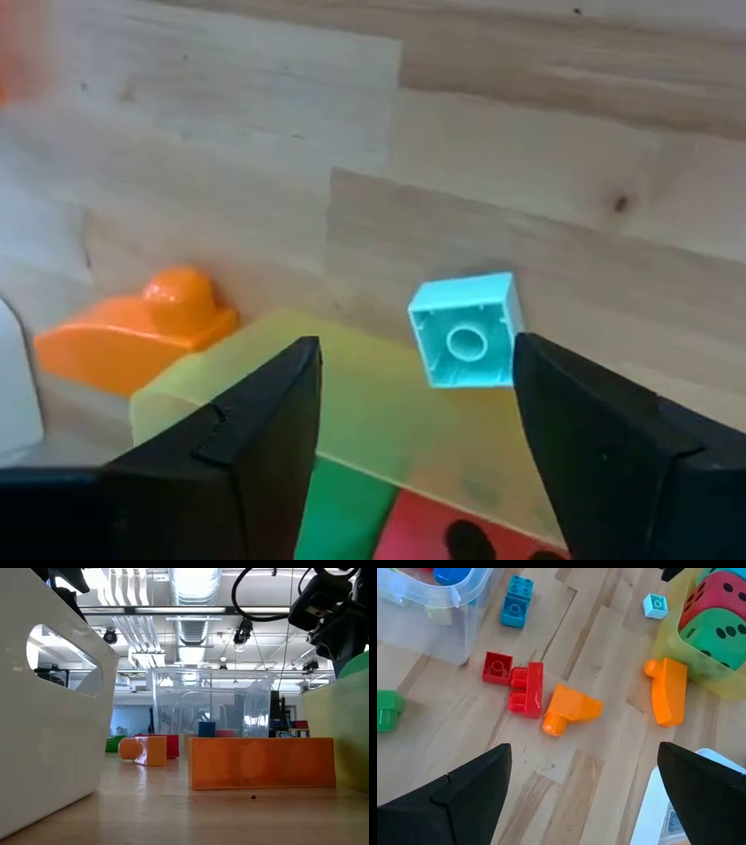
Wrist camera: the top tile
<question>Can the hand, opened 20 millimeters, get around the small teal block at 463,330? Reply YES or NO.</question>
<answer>NO</answer>
